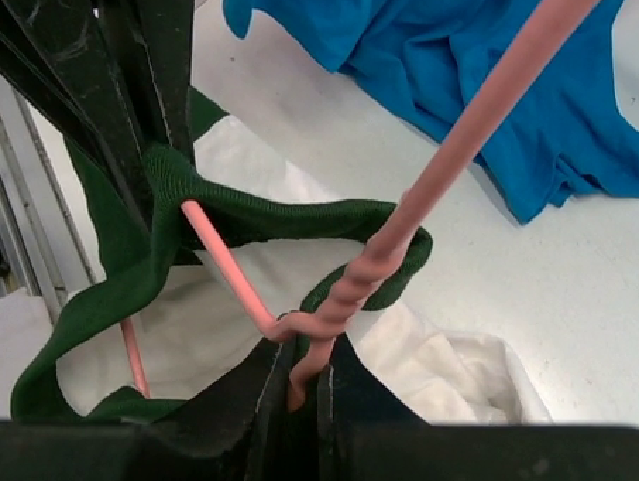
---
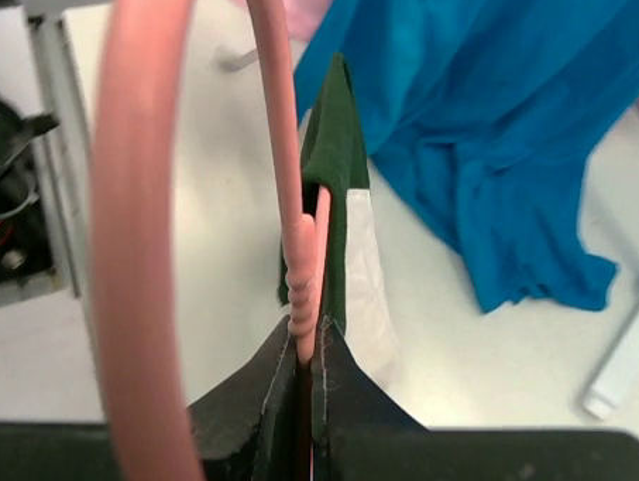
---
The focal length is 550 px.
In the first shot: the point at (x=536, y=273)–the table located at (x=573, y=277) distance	30 millimetres
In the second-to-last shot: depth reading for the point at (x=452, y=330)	428 millimetres
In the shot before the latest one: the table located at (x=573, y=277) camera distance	449 millimetres
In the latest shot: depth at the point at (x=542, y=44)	521 millimetres
